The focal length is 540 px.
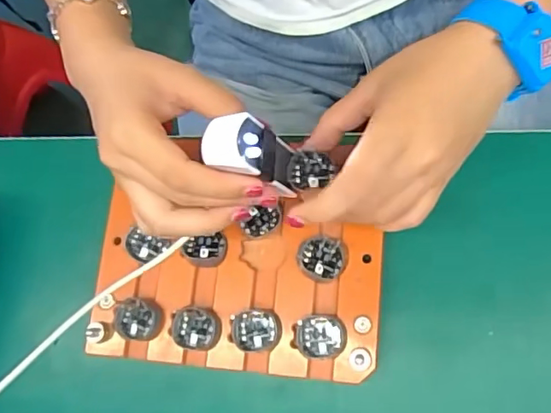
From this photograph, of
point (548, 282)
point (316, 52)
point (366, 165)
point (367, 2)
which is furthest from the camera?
point (316, 52)

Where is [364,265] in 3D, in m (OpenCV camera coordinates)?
(0.057, 0.037, 0.338)

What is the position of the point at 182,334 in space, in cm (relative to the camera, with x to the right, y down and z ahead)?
(-5.7, 8.0, 35.0)

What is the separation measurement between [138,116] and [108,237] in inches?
5.21

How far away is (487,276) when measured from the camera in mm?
334

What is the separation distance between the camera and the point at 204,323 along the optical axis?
0.345 m

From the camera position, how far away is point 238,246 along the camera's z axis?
0.359 meters

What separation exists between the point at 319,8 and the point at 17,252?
29.7cm

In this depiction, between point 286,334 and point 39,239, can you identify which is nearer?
point 286,334

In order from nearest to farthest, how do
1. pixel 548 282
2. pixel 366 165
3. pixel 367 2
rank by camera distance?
pixel 366 165 → pixel 548 282 → pixel 367 2

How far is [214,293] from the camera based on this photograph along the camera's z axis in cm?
35.5

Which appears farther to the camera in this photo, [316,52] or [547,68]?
[316,52]

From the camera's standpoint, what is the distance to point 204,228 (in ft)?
0.966

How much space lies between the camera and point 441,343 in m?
0.337

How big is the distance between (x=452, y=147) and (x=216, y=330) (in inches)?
7.23

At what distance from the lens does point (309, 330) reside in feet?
1.092

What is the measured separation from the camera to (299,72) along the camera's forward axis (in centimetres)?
47.6

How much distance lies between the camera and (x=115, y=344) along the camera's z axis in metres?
0.361

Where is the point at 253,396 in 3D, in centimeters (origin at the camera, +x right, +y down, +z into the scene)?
(-1.3, 12.0, 35.3)

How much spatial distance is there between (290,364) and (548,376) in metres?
0.155

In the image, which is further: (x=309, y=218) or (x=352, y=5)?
(x=352, y=5)

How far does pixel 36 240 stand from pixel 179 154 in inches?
8.54

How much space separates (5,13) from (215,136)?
2.337 feet
